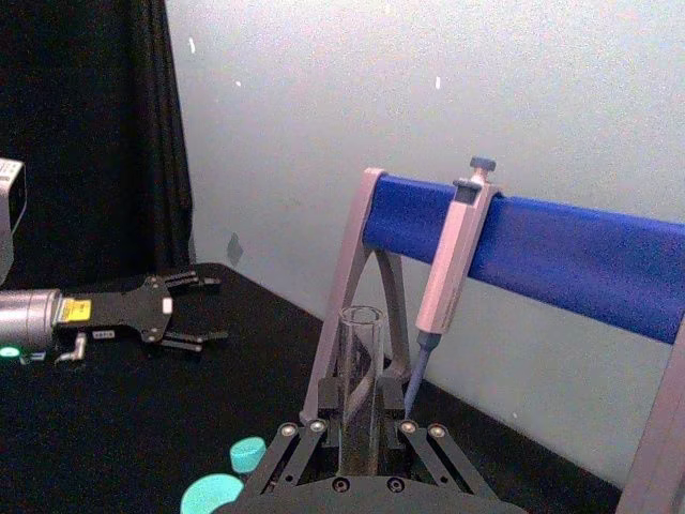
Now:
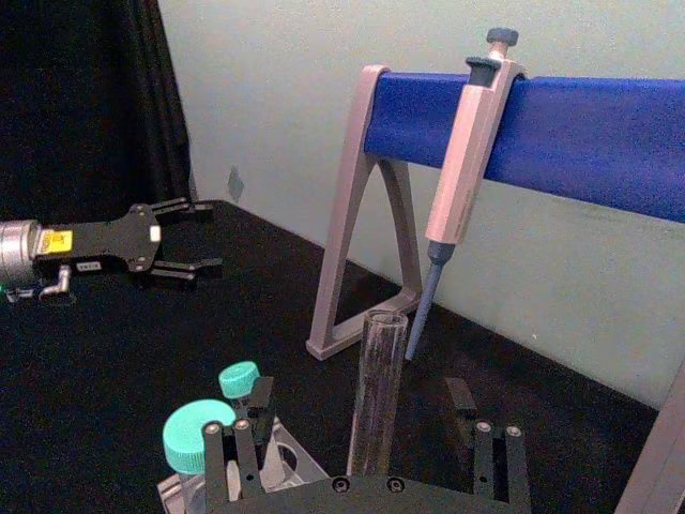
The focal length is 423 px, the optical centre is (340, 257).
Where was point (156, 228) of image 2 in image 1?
[168, 300]
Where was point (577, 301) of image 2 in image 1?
[554, 384]
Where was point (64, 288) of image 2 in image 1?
[80, 355]
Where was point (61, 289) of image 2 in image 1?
[77, 356]
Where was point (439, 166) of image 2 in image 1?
[429, 263]
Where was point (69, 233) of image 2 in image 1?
[87, 303]
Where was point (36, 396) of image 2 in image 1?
[33, 463]
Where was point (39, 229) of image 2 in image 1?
[60, 298]
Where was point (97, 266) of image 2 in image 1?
[111, 334]
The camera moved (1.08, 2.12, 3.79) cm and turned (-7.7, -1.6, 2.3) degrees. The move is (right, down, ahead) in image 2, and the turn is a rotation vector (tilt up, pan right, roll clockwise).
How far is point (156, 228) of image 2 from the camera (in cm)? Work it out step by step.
In image 1: (168, 300)
Lens distortion: small
Corrected for the turn = (168, 300) rotated by (7.7, 1.6, -2.3) degrees = (183, 249)
Parallax in x = 183 - 156 = 27 px
Pixels from centre = 183 - 340 = -157 px
Depth = (focal length × move right - pixels from centre × move ahead) / parallax = (423 × 1.08 - (-157) × 3.79) / 27 = (456.84 - (-595.03)) / 27 = 1051.87 / 27 = 39.0 cm
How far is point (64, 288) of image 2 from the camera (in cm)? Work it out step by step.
In image 1: (80, 355)
Lens distortion: small
Corrected for the turn = (80, 355) rotated by (7.7, 1.6, -2.3) degrees = (105, 305)
Parallax in x = 105 - 64 = 41 px
Pixels from centre = 105 - 340 = -235 px
Depth = (focal length × move right - pixels from centre × move ahead) / parallax = (423 × 1.08 - (-235) × 3.79) / 41 = (456.84 - (-890.65)) / 41 = 1347.49 / 41 = 32.9 cm
